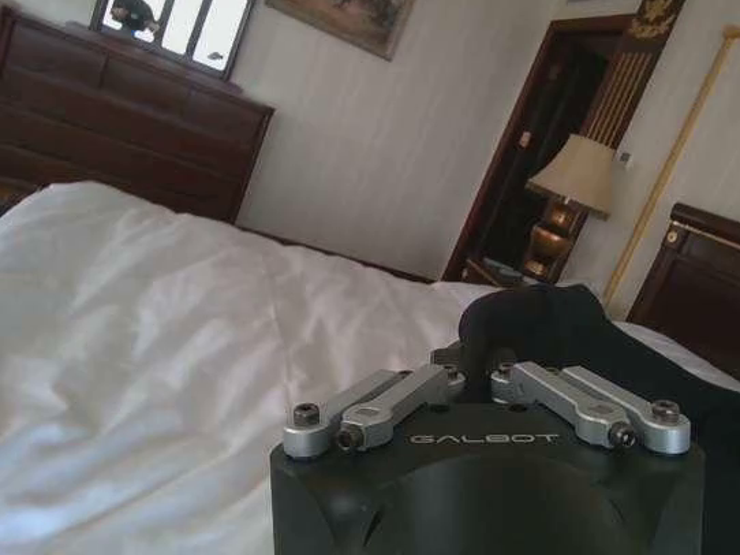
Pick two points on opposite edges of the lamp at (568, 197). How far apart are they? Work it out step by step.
Real span ~ 58.8 cm
Edge pixels: (565, 257), (573, 134)
Apparent span = sqrt((573 - 565)**2 + (257 - 134)**2) = 123 px
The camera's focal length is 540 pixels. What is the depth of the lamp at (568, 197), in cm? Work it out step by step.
Depth = focal length * real span / apparent span = 540 * 58.8 / 123 = 258.1 cm
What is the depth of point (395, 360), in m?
1.036
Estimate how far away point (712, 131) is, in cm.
225.9
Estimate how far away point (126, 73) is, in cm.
242.0
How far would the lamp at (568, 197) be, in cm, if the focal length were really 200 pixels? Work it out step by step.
Depth = focal length * real span / apparent span = 200 * 58.8 / 123 = 95.6 cm
